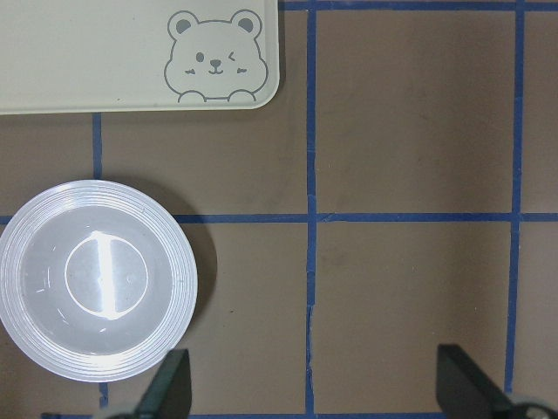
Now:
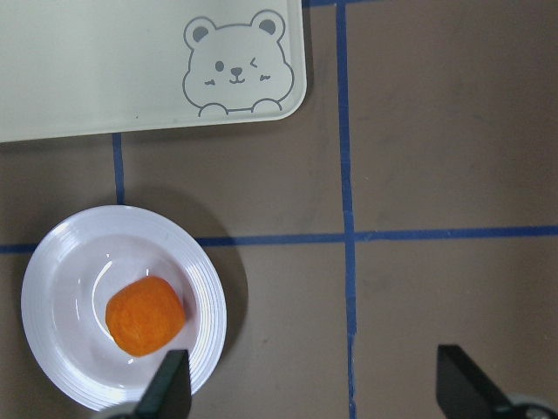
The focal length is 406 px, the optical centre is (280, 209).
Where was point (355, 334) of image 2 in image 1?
[313, 306]
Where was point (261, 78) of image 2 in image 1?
[238, 70]
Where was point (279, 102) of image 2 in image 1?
[253, 93]
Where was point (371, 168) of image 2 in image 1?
[333, 157]
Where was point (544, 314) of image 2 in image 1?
[475, 290]
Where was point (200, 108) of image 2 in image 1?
[179, 94]
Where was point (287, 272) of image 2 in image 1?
[254, 249]
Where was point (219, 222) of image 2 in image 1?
[193, 200]
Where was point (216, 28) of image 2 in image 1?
[198, 22]
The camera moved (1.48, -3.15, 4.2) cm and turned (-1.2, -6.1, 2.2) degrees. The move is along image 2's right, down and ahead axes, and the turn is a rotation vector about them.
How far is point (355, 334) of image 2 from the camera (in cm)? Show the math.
Same point in image 1: (313, 306)
Lens distortion: small
Without the rotation = (313, 306) rotated by (1.2, 6.1, -2.2) degrees = (360, 296)
Shift in y = 296 - 334 = -38 px
Pixels from centre = 296 - 209 = 87 px
Depth = (focal length * move down - pixels from centre * move ahead) / shift = (406 * (-3.15) - 87 * 4.2) / (-38) = (-1278.9 - 365.4) / (-38) = -1644.3 / (-38) = 43.3 cm
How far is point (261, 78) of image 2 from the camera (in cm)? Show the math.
Same point in image 1: (238, 70)
Lens distortion: small
Without the rotation = (238, 70) rotated by (1.2, 6.1, -2.2) degrees = (276, 62)
Shift in y = 62 - 78 = -16 px
Pixels from centre = 62 - 209 = -147 px
Depth = (focal length * move down - pixels from centre * move ahead) / shift = (406 * (-3.15) - (-147) * 4.2) / (-16) = (-1278.9 - (-617.4)) / (-16) = -661.5 / (-16) = 41.3 cm
